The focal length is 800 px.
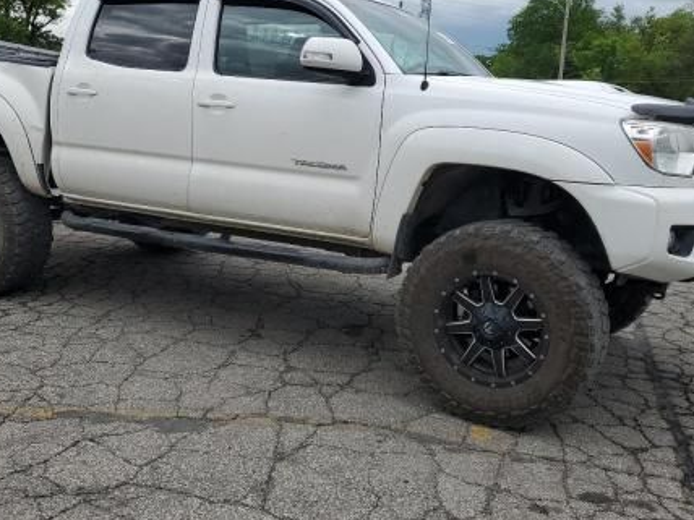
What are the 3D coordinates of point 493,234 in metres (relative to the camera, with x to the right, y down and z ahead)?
(0.62, -0.11, 3.39)

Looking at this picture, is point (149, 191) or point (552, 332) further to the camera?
point (149, 191)

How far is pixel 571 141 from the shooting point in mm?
3251

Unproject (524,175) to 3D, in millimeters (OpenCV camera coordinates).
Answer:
(790, -377, 3545)

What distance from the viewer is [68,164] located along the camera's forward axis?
4517mm

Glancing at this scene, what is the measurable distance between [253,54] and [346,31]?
1.75ft

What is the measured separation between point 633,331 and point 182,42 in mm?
3359

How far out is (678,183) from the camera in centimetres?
324

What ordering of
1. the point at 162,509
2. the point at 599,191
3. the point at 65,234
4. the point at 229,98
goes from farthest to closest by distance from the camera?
the point at 65,234 > the point at 229,98 > the point at 599,191 > the point at 162,509

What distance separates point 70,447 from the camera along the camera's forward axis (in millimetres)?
3101

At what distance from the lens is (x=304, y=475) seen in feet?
9.85

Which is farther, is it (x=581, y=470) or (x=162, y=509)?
(x=581, y=470)

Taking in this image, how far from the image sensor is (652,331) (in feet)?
17.3

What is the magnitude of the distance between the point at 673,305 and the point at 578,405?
246 centimetres

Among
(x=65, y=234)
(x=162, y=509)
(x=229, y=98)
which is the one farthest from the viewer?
(x=65, y=234)

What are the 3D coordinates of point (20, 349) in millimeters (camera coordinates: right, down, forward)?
(-1679, 456, 4111)

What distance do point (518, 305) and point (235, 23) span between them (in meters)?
2.09

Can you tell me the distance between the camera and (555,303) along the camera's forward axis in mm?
3268

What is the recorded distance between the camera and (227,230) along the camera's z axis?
14.0 ft

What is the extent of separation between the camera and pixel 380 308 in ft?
17.5

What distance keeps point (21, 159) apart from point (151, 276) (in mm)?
1430

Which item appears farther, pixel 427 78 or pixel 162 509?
pixel 427 78

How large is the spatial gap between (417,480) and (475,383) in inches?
24.1
